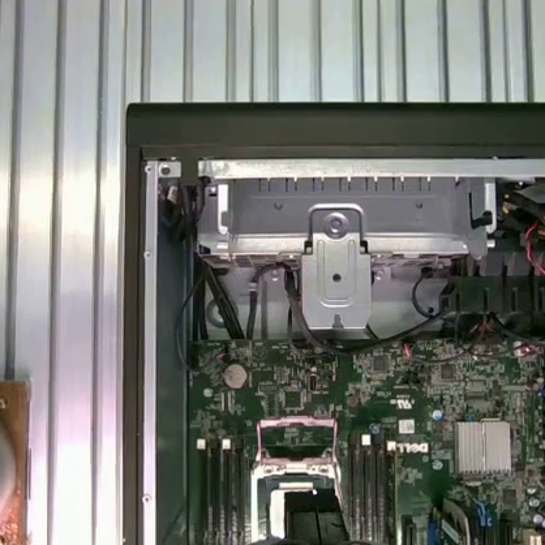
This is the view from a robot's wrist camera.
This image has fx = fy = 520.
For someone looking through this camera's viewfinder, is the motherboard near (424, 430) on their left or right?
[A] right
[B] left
[A] right
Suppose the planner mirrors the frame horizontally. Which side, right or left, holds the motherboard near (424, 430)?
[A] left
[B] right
[A] left
